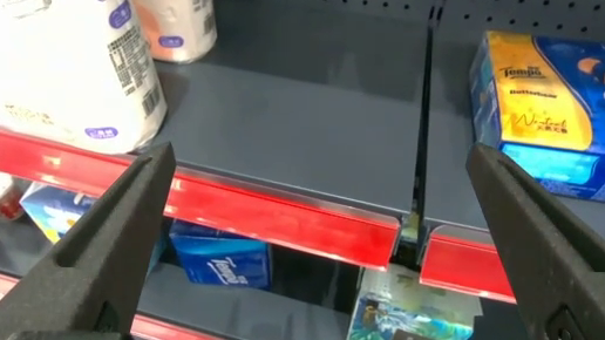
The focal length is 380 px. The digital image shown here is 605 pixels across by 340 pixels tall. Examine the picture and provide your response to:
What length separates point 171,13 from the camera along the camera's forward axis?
358 mm

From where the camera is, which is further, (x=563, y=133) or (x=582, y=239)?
(x=563, y=133)

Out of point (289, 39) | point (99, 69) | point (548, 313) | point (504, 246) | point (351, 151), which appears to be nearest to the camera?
point (548, 313)

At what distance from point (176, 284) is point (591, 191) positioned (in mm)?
625

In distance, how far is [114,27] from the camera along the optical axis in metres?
0.239

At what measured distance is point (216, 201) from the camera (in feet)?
0.976

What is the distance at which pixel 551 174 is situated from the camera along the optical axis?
0.901 ft

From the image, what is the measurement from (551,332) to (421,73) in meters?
0.350

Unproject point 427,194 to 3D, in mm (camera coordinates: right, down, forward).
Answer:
(94, 18, 290)

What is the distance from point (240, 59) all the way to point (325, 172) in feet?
0.596

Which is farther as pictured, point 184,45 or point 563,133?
point 184,45

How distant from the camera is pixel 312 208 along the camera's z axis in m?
0.283

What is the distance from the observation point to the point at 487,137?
0.295m

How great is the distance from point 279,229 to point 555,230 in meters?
0.215

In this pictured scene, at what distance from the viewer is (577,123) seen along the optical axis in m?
0.268

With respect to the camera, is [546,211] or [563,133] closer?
[546,211]

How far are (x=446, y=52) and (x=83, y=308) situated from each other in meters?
0.440

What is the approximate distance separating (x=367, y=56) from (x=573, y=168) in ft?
0.741

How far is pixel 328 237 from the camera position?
0.285 meters

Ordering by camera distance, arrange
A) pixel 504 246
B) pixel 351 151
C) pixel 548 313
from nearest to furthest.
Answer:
pixel 548 313 → pixel 504 246 → pixel 351 151

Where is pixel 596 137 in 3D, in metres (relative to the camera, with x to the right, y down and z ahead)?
(0.196, -0.022, 0.259)

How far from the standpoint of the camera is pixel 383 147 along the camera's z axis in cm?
32.4

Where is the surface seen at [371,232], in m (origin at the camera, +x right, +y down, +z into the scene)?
(0.049, 0.045, 0.276)
